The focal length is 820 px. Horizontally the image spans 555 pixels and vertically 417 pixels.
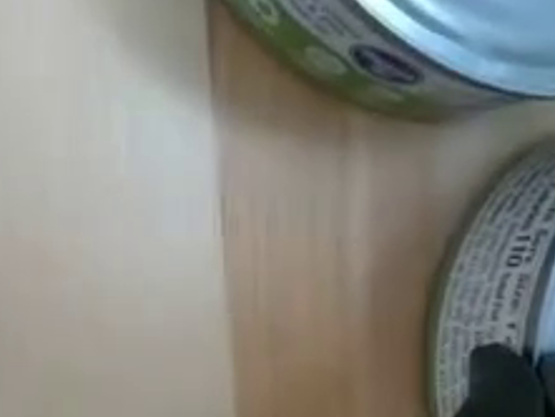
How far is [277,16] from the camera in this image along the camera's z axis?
0.395ft

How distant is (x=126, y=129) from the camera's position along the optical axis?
0.411 ft

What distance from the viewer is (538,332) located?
0.353 ft

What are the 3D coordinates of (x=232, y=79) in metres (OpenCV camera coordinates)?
(-0.006, -0.020, 0.130)

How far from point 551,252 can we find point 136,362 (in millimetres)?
62

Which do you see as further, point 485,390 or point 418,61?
point 418,61

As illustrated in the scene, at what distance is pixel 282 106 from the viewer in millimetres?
133

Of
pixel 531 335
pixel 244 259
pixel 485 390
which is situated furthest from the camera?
pixel 244 259

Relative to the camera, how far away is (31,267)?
121mm

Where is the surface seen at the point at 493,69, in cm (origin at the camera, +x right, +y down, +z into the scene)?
(3.0, -1.9, 11.0)

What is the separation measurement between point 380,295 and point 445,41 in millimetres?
47

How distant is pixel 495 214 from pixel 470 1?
38 mm

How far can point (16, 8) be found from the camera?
121 mm

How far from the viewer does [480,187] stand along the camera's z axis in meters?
0.143

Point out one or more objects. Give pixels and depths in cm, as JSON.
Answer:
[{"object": "silver-topped tin", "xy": [483, 307], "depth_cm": 12.2}]

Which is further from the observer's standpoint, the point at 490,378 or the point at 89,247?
the point at 89,247

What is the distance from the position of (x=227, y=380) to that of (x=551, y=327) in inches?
1.99

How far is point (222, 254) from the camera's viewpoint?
0.129m
